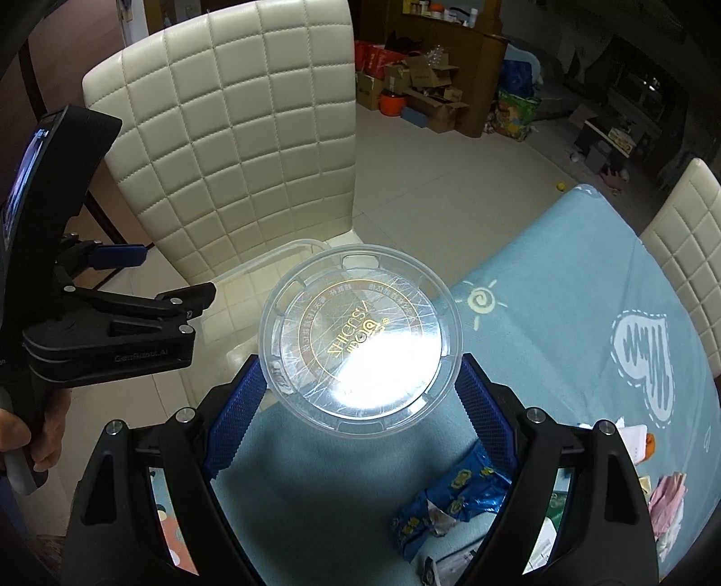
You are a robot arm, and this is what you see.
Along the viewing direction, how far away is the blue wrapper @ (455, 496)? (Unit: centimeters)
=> 10.5cm from the camera.
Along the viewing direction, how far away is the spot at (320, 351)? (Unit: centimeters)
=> 11.8cm from the camera.
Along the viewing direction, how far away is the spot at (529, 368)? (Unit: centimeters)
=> 17.1cm from the camera.
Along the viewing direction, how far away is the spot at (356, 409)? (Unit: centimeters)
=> 10.8cm from the camera.
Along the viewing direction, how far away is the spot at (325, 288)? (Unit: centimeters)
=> 13.1cm from the camera.
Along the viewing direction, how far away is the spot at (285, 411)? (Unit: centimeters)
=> 15.8cm from the camera.
